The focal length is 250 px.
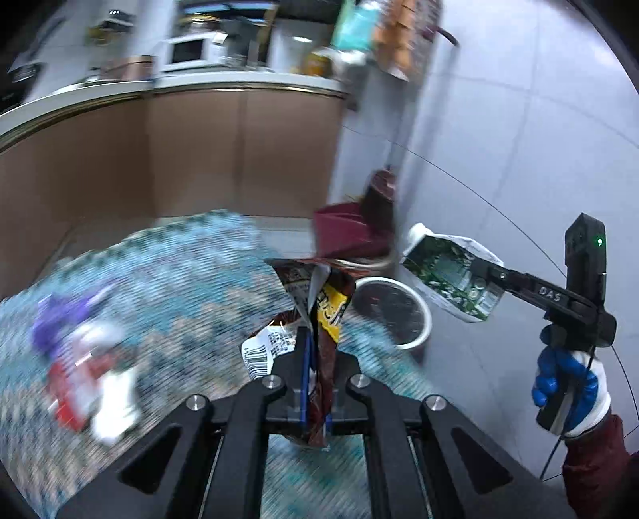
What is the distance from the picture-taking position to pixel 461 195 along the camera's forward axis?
533 mm

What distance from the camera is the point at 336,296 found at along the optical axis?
0.11m

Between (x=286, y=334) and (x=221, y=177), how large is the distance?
1099mm

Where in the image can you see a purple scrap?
(60, 319)

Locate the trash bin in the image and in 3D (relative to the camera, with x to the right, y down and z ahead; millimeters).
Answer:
[393, 311], at (238, 134, 722)

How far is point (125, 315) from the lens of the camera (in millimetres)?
243

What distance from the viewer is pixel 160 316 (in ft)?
0.85

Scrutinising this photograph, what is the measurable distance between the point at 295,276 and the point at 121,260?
14.54 inches

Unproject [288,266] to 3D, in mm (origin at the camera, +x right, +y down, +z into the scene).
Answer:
(-13, -1, 110)

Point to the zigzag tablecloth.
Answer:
[180, 280]

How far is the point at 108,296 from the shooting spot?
0.26m

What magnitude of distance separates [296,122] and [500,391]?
117.6 centimetres

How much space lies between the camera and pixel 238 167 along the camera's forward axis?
101.4cm

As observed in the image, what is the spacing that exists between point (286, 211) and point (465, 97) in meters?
0.97

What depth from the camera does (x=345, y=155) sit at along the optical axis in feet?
3.20

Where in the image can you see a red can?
(70, 383)

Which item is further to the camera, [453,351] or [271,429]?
[453,351]

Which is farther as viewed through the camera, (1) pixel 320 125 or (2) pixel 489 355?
(1) pixel 320 125

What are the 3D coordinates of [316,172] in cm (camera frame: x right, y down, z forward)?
(0.0, -45.7, 110.5)

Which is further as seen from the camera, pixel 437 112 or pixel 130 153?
pixel 130 153

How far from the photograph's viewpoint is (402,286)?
0.69 meters
